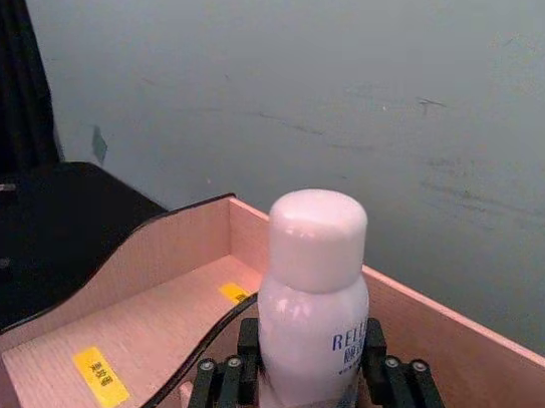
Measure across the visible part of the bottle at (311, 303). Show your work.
True size ~ 3.8 cm
Endpoints: (258, 304), (367, 303)
Size in the image = sqrt((367 - 258)**2 + (304 - 303)**2) = 109 px
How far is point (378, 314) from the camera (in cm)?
23.7
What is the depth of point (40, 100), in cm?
81.4
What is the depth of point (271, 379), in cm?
14.4
